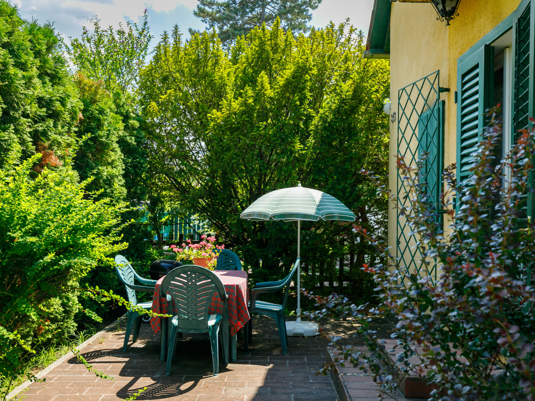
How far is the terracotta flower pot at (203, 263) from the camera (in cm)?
655.1
